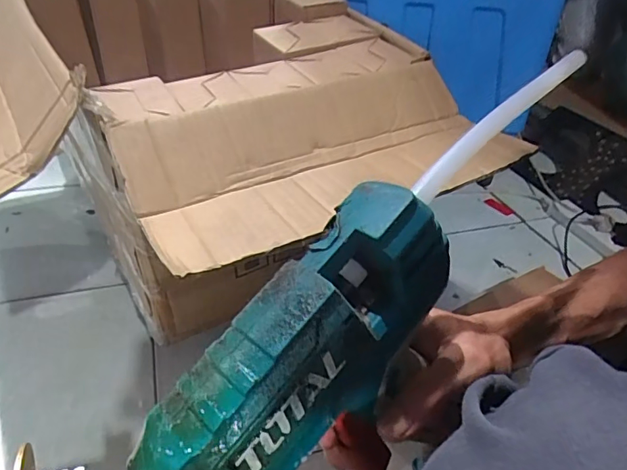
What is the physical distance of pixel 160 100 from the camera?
1.615 ft

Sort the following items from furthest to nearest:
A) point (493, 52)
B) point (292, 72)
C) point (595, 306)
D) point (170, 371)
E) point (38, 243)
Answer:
point (493, 52) > point (38, 243) > point (170, 371) > point (292, 72) > point (595, 306)

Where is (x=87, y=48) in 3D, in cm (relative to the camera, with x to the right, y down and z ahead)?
(-39.3, -32.6, 84.8)

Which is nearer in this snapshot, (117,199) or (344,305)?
(344,305)

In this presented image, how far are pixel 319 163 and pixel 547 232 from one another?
0.76 m

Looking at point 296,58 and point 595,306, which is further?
point 296,58

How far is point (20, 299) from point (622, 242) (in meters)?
1.13

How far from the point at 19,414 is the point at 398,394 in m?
0.60

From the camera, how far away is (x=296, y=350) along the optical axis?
18.7 centimetres

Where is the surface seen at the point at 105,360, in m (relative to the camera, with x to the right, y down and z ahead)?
(-0.310, 0.187, 0.725)

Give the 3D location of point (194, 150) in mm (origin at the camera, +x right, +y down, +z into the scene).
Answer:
(-111, -79, 454)

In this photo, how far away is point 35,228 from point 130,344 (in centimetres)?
41.3

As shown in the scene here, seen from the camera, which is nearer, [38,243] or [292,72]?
[292,72]

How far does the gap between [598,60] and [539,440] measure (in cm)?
174.9

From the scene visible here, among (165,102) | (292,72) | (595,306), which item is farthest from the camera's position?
(292,72)

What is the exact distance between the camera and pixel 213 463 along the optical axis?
175mm

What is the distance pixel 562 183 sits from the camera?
1.13 metres

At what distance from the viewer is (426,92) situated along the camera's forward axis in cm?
57.0

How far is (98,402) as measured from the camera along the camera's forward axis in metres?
0.66

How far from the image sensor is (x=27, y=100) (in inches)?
19.43

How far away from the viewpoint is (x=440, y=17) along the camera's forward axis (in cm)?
105.4

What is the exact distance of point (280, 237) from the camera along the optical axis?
0.38 m

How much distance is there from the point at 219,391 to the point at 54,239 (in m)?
0.90
